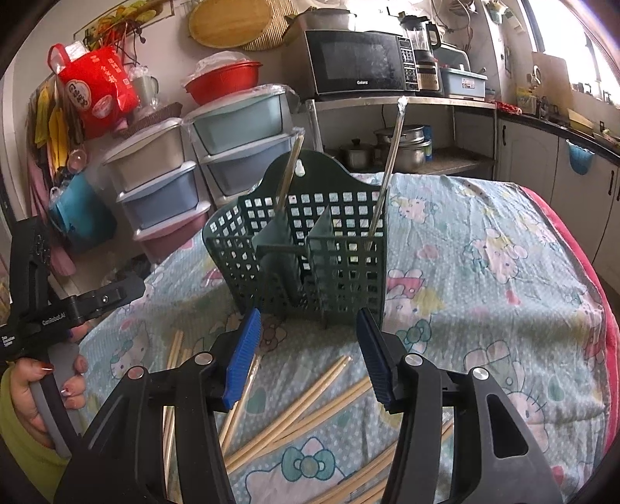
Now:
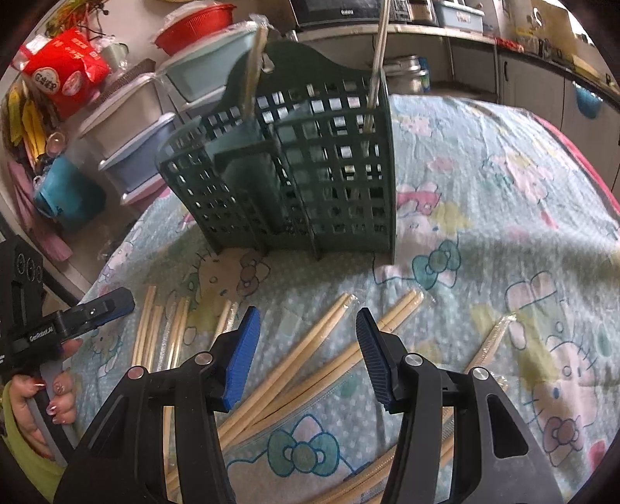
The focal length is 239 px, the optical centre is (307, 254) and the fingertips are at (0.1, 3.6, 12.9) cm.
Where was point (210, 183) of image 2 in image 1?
[247, 262]
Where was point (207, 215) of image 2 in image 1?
[238, 283]
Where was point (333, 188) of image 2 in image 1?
[340, 271]
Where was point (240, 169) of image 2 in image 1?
[274, 258]
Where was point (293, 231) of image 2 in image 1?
[306, 303]
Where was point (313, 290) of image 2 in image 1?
[320, 351]
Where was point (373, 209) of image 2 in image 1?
[369, 286]
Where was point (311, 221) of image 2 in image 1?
[323, 300]
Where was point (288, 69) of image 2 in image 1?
[316, 176]
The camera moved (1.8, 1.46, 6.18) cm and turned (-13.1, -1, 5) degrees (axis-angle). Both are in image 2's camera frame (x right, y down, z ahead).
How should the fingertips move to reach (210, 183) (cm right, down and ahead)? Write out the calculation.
In image 1: (247, 262)
Lens distortion: too large to triangulate
Depth by eye ≈ 16.0 cm
Right of the camera ≈ -7.2 cm
Down from the camera ≈ -5.3 cm
From the fingertips = (right, down, depth) − fingertips = (-7.2, -5.3, 16.0) − (0.1, 3.6, 12.9) = (-7.3, -8.9, 3.1) cm
Between the fingers? no
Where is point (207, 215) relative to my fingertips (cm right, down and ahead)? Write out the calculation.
In image 1: (238, 283)
Lens distortion: too large to triangulate
Depth by eye ≈ 19.2 cm
Right of the camera ≈ -8.7 cm
Down from the camera ≈ -3.4 cm
From the fingertips = (right, down, depth) − fingertips = (-8.7, -3.4, 19.2) − (0.1, 3.6, 12.9) = (-8.8, -7.0, 6.3) cm
Between the fingers? no
